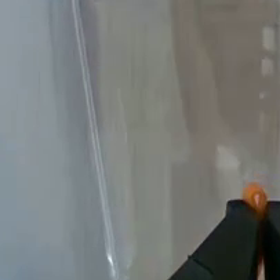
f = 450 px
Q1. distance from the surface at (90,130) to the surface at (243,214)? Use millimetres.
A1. Approx. 99 millimetres

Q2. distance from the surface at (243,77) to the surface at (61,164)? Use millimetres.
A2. Approx. 81 millimetres

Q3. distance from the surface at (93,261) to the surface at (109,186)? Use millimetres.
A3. Approx. 36 millimetres

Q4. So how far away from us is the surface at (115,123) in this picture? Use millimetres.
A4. Approx. 180 millimetres

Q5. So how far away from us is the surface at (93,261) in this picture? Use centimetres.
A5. Approx. 19.9 centimetres

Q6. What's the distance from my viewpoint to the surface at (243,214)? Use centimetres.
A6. Approx. 9.4 centimetres

